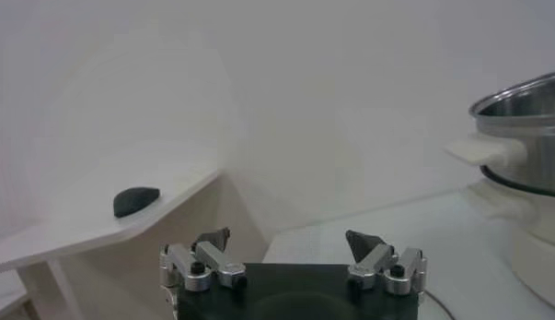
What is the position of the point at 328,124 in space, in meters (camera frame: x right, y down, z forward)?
(0.114, -0.078, 0.682)

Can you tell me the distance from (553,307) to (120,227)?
0.567m

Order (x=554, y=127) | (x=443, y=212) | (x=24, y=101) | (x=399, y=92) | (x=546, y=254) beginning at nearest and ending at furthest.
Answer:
(x=554, y=127) → (x=546, y=254) → (x=443, y=212) → (x=399, y=92) → (x=24, y=101)

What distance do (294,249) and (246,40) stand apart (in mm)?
471

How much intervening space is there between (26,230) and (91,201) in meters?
0.185

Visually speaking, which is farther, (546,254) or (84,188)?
(84,188)

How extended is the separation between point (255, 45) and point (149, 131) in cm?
34.3

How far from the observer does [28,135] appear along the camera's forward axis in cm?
83.1

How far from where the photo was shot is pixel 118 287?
92.3 cm

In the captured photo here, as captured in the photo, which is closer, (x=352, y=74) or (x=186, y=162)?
(x=352, y=74)

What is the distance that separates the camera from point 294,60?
66.0 centimetres

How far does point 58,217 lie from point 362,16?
0.978 meters

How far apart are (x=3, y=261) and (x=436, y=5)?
2.989 ft

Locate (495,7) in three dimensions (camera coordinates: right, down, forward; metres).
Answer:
(0.415, -0.288, 0.569)

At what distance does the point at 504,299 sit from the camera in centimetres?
35.7

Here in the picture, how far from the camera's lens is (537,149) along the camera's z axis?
0.265 meters

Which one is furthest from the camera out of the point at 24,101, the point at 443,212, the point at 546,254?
the point at 24,101

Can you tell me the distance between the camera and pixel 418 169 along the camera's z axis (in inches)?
26.31

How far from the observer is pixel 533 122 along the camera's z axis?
0.260 m

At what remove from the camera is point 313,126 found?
68.9 cm

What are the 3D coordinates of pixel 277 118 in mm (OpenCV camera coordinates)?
(0, -95, 699)

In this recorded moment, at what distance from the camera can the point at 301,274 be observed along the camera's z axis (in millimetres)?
159

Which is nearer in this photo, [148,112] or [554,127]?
[554,127]
